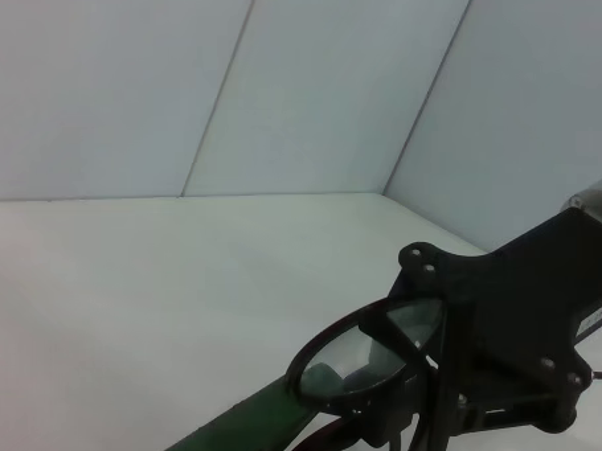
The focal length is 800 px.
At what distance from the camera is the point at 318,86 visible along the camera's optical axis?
76.3 centimetres

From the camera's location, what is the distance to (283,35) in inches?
26.81

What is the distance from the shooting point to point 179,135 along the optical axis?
0.635m

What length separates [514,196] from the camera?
92.0cm

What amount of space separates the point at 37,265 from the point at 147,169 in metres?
0.169

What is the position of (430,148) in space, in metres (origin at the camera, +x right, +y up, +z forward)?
(0.156, 0.093, 0.969)

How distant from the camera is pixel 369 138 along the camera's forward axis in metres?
0.903

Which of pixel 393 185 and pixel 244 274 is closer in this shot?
pixel 244 274

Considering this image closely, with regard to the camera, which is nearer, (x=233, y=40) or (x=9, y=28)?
(x=9, y=28)

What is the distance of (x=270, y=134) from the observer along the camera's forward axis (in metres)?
0.738

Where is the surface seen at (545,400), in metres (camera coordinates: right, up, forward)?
(0.087, -0.062, 0.286)

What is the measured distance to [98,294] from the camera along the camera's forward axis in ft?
1.549

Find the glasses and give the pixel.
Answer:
[342, 376]

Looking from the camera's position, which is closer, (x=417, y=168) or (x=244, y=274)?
(x=244, y=274)

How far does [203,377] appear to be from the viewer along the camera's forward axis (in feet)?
1.421

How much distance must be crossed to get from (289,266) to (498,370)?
1.179 feet

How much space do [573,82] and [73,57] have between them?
57.1cm

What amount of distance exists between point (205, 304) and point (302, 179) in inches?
13.21
